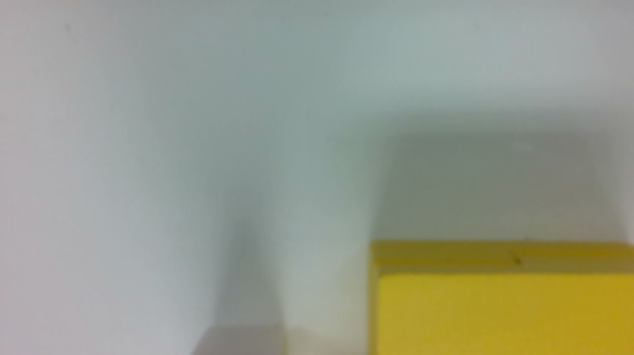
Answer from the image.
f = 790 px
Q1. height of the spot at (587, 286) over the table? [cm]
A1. approximately 2.9 cm

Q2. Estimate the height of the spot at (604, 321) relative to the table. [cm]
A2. approximately 2.9 cm

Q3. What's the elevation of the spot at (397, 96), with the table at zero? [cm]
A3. approximately 0.0 cm

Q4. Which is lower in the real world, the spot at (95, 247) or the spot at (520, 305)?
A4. the spot at (95, 247)

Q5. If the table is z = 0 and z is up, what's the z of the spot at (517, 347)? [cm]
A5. approximately 2.9 cm

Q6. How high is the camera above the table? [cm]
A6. approximately 15.2 cm

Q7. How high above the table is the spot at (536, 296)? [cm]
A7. approximately 2.9 cm

